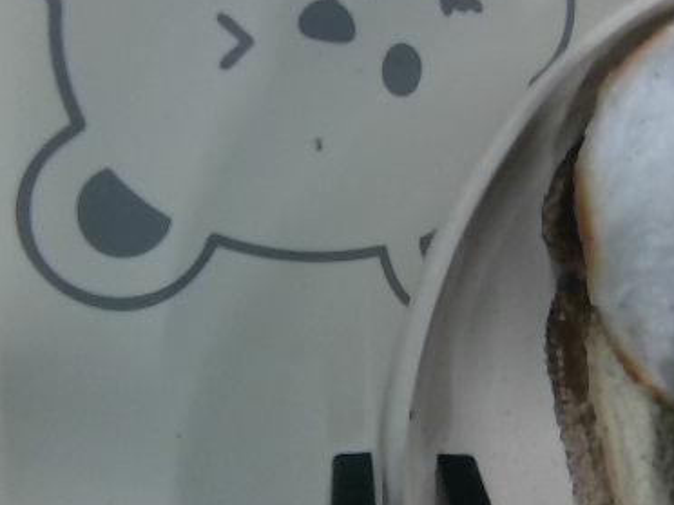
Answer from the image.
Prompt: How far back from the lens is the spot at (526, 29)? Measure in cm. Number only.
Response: 18.0

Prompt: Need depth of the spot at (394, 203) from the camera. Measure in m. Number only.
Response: 0.165

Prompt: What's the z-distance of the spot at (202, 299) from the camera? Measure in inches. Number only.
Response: 6.2

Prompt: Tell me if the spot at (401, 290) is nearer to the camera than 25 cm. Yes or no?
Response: yes

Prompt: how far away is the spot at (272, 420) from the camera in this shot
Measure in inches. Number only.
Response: 6.5

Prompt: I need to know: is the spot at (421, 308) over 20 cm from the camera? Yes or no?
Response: no

